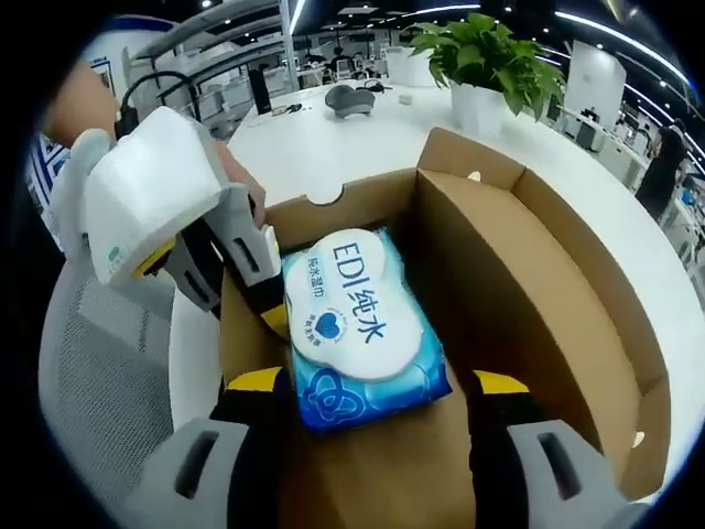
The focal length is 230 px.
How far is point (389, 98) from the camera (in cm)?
68.1
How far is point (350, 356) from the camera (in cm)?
11.5
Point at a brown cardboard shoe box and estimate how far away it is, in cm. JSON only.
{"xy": [520, 289], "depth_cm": 10.2}
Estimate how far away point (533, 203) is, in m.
0.207
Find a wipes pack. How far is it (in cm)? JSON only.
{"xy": [368, 363], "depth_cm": 11.2}
